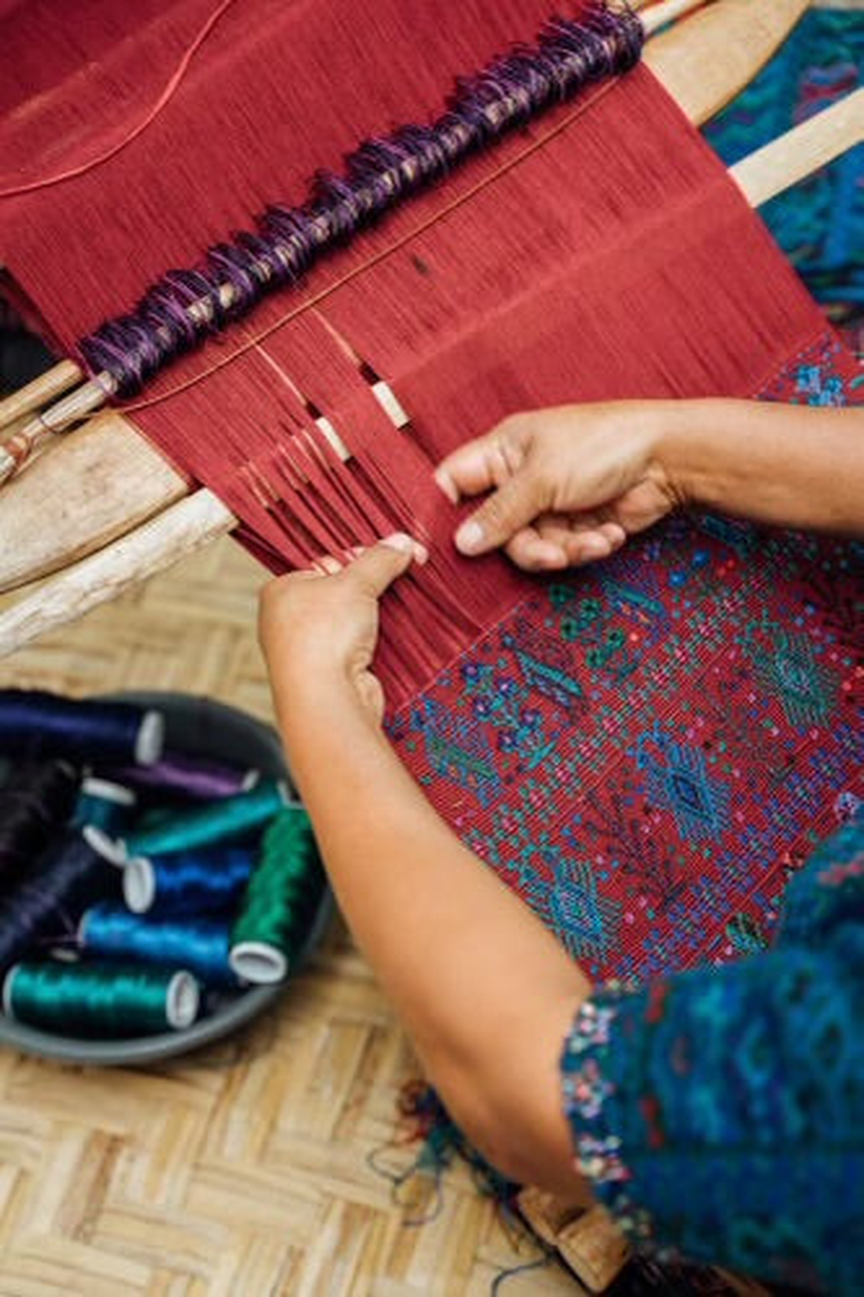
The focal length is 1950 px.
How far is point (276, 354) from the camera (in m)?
0.777
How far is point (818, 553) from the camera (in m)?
0.818
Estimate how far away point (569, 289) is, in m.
0.804
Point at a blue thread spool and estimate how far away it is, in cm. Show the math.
Pixel: (159, 942)
Endpoints: (79, 927), (227, 958)
Span in pixels = √((227 − 79)² + (958 − 927)²) = 151 px
True span ≈ 8.3 cm
Depth = focal length × true span ÷ span in pixels = 1950 × 8.3 ÷ 151 = 107.2 cm
